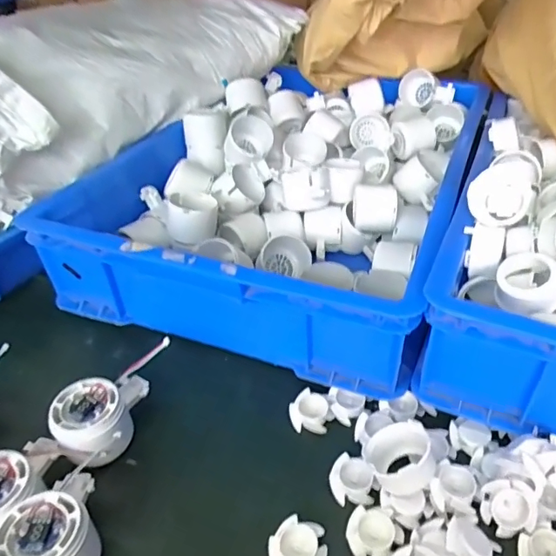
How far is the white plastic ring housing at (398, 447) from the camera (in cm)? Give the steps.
Edge pixels: (385, 426), (420, 490)
Physical span ~ 5.9 cm
Apparent span = sqrt((420 - 385)**2 + (490 - 426)**2) = 73 px
Focal length ~ 500 px
Distance = focal length * physical span / apparent span = 500 * 5.9 / 73 = 40.4 cm
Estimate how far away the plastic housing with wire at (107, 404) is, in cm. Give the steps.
Edge pixels: (51, 402), (170, 343)
Physical span ~ 11.7 cm
Apparent span = sqrt((170 - 51)**2 + (402 - 343)**2) = 133 px
Distance = focal length * physical span / apparent span = 500 * 11.7 / 133 = 44.0 cm
